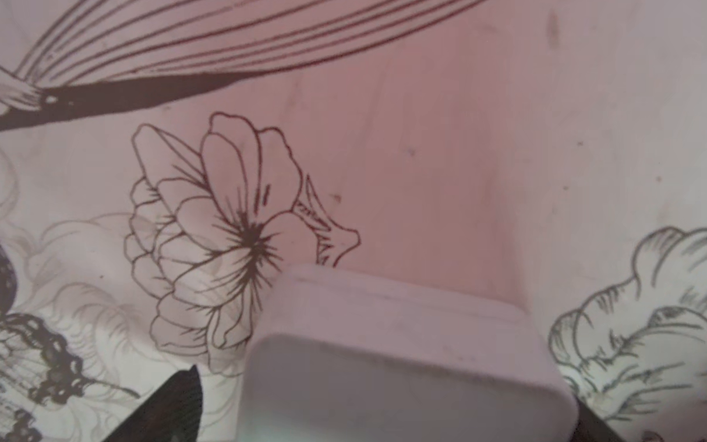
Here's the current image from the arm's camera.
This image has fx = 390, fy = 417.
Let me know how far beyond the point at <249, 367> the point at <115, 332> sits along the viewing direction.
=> 31 millimeters
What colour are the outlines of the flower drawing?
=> Dark brown
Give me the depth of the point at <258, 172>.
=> 90 millimeters
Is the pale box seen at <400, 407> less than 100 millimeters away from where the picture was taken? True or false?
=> true
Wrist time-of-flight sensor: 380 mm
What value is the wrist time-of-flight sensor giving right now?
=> The wrist time-of-flight sensor reads 380 mm.
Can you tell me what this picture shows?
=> A close-up of a pale, rounded block-like object at the bottom of the view, over a light surface decorated with drawings of a flower, part of a butterfly and other shapes, with a pinkish tint across the middle.
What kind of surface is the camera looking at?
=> A pale surface printed with line drawings
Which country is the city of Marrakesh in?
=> Marrakesh is in Morocco.
